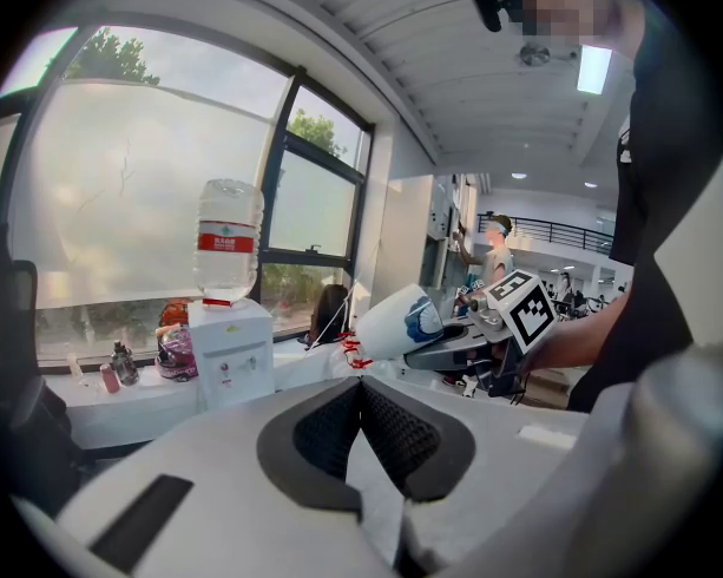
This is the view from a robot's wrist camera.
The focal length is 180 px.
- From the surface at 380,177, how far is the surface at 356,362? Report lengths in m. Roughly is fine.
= 1.6
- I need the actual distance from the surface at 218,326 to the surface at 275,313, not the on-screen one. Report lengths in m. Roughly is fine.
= 0.9
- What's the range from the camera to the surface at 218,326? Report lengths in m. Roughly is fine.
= 0.5
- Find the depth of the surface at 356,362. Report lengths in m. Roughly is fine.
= 1.0
